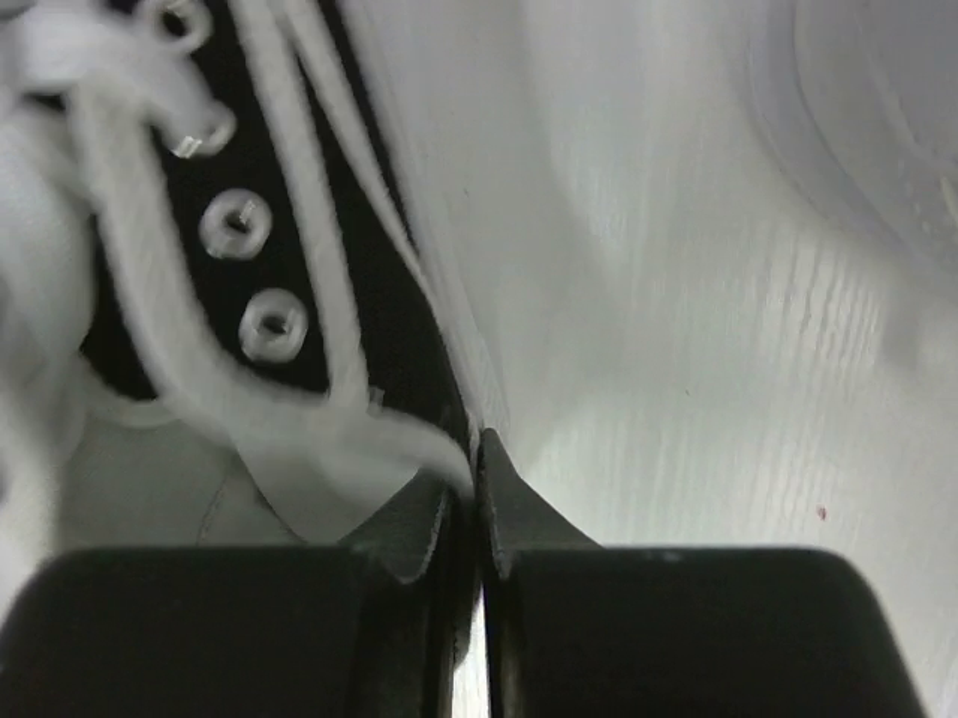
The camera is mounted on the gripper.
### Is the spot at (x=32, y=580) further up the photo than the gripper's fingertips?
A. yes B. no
B. no

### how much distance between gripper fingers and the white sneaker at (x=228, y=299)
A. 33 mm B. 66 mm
B. 66 mm

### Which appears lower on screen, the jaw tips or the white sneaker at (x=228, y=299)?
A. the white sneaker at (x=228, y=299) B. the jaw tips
B. the jaw tips

